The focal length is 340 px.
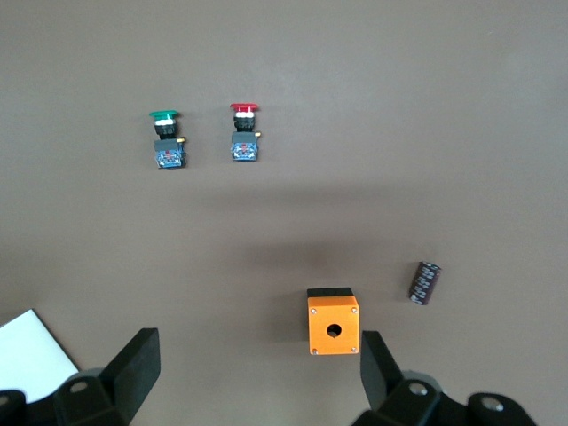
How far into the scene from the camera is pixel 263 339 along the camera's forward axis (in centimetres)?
57.3

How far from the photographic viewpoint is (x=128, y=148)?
506 mm

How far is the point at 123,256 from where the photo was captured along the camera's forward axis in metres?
0.542

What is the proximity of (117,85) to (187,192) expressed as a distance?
179 millimetres

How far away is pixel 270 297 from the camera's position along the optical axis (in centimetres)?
55.7

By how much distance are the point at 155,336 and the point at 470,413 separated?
0.398 feet

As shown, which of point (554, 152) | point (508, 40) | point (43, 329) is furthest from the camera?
point (43, 329)

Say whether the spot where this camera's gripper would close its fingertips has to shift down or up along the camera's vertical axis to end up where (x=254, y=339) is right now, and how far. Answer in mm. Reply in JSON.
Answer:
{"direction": "down", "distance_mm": 150}

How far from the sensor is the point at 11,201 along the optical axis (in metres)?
0.524

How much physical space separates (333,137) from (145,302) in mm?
399

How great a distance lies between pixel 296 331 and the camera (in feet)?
1.869

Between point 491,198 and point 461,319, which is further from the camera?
point 461,319

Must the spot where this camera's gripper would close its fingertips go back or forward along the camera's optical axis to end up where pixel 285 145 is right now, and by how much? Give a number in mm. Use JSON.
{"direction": "forward", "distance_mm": 340}

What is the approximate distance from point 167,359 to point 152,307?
10.0 cm

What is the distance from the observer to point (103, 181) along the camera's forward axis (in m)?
0.517

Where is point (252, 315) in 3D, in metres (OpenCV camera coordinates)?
(-0.055, 0.166, 0.564)

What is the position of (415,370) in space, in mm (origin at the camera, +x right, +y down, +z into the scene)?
(222, 268, 585)

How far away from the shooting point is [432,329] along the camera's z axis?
568mm

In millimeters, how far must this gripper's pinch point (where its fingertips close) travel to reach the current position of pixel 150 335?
52

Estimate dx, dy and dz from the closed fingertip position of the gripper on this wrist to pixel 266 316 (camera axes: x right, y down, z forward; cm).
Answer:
(-2.1, 10.8, 40.0)

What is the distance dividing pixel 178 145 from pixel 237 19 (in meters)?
0.189

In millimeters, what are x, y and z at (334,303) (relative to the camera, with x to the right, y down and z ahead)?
(70, 132, 504)

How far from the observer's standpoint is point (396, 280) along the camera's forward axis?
549mm

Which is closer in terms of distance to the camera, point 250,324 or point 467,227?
point 467,227

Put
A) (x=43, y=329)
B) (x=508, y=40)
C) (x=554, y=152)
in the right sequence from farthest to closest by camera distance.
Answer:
1. (x=43, y=329)
2. (x=554, y=152)
3. (x=508, y=40)

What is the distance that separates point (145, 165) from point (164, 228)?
10.0 centimetres
